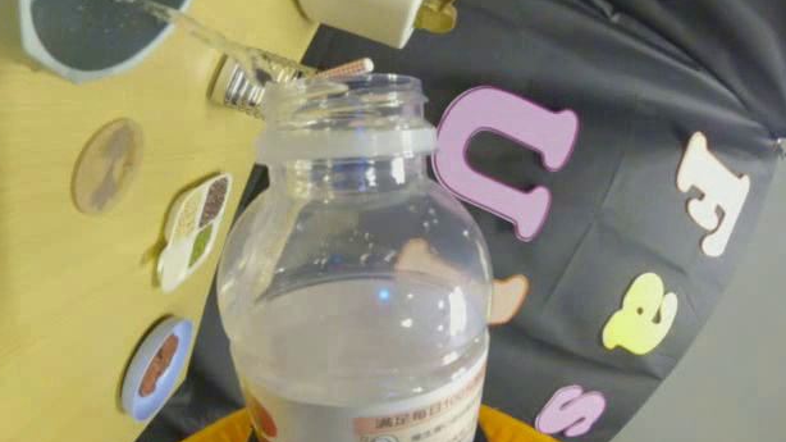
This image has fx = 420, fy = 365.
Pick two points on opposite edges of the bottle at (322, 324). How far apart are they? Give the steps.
Real size ~ 6.0 cm
Edges: (224, 324), (485, 324)
Size in the image = 485 - 224 = 261 px
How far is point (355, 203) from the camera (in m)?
0.088
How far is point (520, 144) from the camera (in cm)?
83.2
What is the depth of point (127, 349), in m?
0.427
